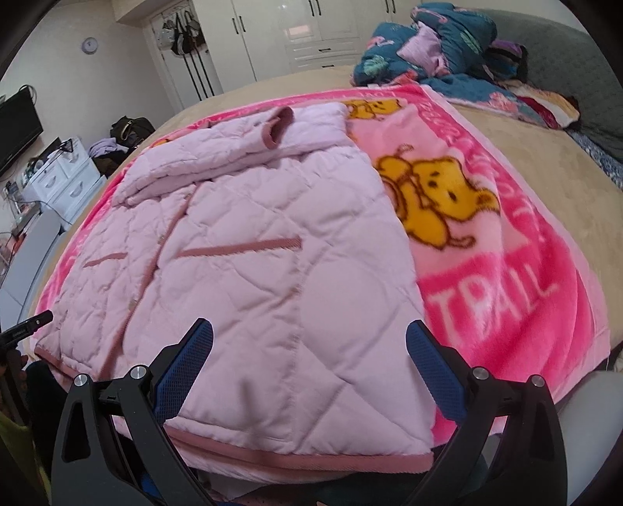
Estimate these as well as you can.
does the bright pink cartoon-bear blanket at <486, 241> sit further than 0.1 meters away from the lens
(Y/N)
Y.
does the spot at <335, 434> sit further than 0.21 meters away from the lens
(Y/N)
N.
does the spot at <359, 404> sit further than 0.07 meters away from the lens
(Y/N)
Y.
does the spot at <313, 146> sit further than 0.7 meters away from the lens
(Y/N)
N.
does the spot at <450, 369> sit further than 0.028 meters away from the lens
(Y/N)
Y.
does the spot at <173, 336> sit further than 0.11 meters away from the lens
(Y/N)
Y.
